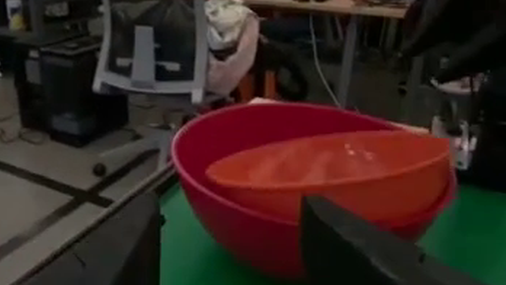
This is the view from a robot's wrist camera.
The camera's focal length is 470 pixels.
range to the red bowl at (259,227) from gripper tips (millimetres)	248
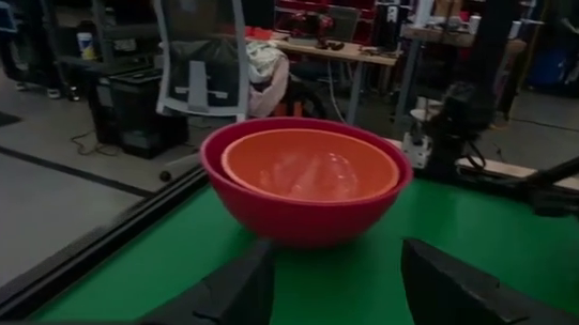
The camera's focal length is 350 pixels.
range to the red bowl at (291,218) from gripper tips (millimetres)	230
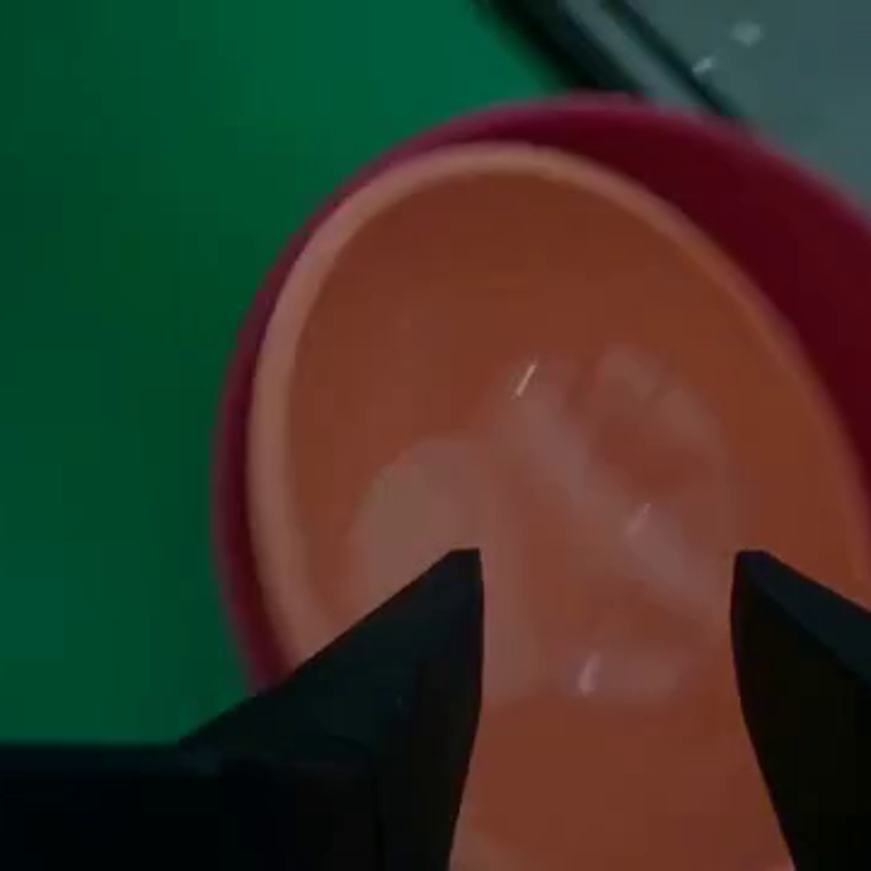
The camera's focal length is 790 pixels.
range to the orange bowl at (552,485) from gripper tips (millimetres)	162
